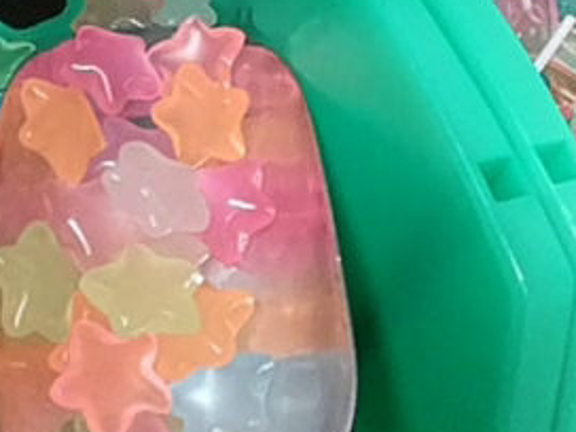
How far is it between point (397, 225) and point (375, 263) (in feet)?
0.039

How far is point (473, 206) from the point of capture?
97mm

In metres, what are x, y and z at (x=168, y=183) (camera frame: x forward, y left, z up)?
(0.115, 0.019, 0.005)

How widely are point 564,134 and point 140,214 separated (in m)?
0.065

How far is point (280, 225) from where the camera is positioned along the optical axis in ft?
0.372

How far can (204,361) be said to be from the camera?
0.100m

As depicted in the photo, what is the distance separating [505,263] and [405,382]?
0.038m

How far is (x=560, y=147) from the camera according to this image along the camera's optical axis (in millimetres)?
101

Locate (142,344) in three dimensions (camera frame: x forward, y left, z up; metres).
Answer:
(0.099, 0.020, -0.018)

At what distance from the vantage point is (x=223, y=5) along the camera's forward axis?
7.15 inches

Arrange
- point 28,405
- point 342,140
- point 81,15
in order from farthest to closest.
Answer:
point 81,15
point 342,140
point 28,405

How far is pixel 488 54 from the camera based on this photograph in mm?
107

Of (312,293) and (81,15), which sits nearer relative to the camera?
(312,293)

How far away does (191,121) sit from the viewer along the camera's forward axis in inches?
4.84

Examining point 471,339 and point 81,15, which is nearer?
point 471,339

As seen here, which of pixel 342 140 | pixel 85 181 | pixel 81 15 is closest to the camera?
pixel 85 181

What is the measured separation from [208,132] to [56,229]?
0.032 meters

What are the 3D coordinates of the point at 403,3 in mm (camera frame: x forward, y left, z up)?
(113, -19, 34)

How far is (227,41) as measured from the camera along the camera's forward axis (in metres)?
0.135

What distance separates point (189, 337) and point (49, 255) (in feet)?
0.080

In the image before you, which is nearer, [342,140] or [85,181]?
[85,181]

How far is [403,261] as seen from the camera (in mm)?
119

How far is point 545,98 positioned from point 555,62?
0.109 metres
